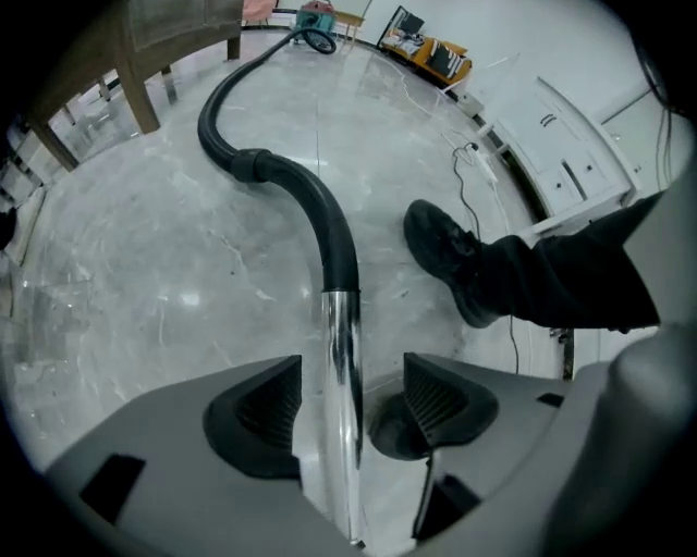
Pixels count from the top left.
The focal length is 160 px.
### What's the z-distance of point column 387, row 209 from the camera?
Approximately 27 cm.

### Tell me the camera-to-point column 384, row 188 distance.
Close to 28 cm.

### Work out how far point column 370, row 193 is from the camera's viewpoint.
Depth: 27 cm.

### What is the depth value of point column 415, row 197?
31 cm.

